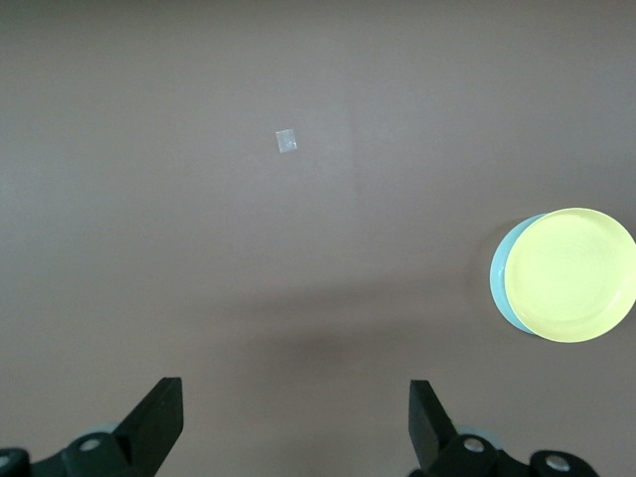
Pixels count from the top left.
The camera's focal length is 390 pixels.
The z-distance from the camera to the spot at pixel (396, 106) is 52.6 centimeters.
A string stretched from the green plate located at (571, 275) to the spot at pixel (581, 399) would measure 19.2 centimeters.
The depth at the green plate located at (571, 275) is 53.0 centimeters.
